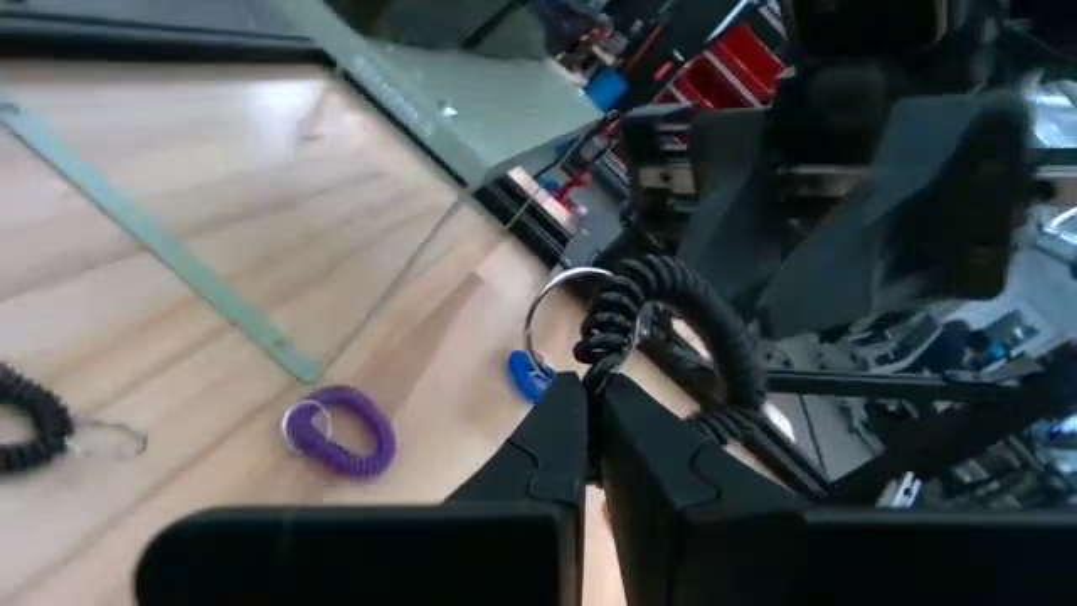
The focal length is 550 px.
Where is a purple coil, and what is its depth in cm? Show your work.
Position in the image: (345, 398)
Edges: (298, 404), (392, 457)
Apparent span = √((392 - 298)² + (457 - 404)²) = 108 px
Physical span ≈ 5.2 cm
Distance from the camera = focal length × physical span / apparent span = 550 × 5.2 / 108 = 26.5 cm
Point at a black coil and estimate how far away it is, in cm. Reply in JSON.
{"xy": [51, 423], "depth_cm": 18.7}
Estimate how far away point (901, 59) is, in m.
0.171
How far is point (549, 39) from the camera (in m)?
0.401
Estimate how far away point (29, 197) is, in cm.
24.3
